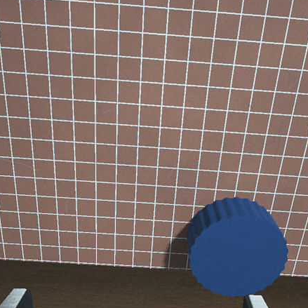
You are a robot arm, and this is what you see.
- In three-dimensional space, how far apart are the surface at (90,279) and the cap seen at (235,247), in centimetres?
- About 136.6 centimetres.
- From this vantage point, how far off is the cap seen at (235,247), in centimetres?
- About 14.6 centimetres.
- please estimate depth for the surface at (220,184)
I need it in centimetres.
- About 15.5 centimetres.
